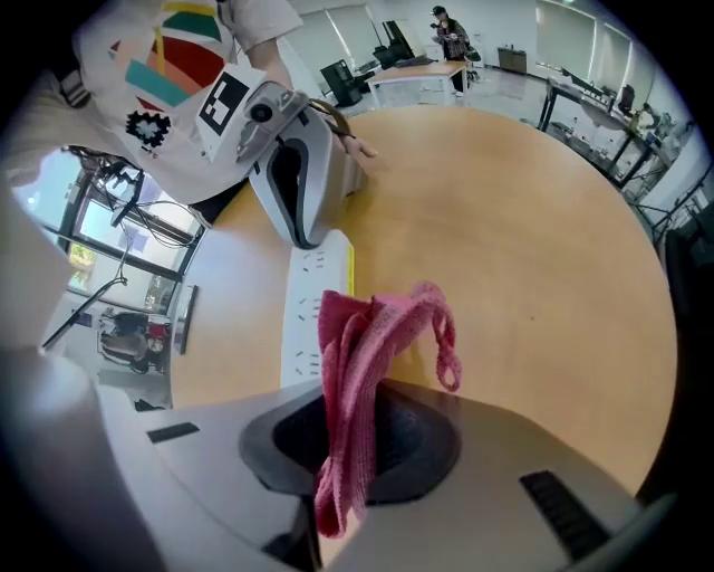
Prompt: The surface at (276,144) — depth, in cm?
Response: 10.8

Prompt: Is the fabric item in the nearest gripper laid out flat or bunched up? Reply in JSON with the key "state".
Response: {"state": "bunched up"}

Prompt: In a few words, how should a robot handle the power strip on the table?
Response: Grip its casing, avoiding the sockets.

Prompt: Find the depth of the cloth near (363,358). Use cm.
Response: 8.6

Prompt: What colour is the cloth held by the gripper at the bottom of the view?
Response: The cloth is pink.

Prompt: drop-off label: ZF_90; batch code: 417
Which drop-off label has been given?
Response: The drop-off label is ZF_90.

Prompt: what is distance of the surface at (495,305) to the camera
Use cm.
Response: 11.3

